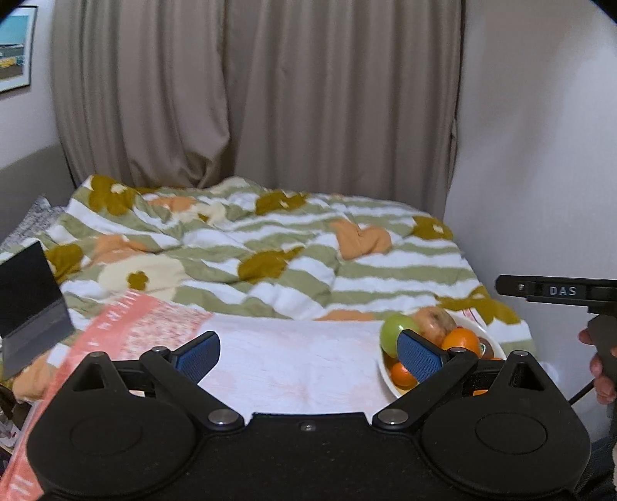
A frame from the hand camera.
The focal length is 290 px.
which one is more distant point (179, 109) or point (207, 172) point (207, 172)
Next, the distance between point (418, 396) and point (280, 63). Close to 142.7 cm.
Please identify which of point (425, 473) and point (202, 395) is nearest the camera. Going with point (425, 473).
